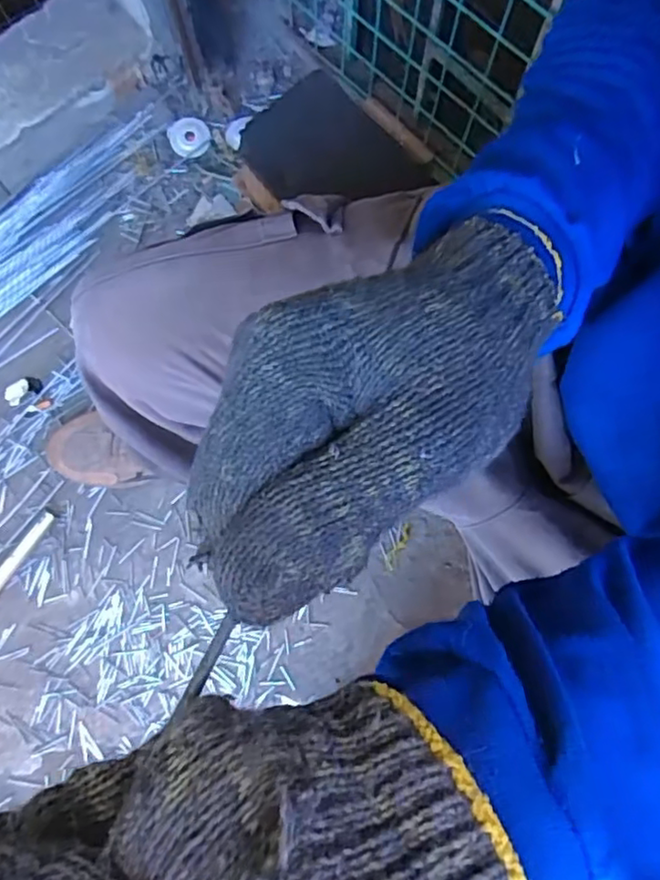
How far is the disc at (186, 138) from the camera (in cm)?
92.8
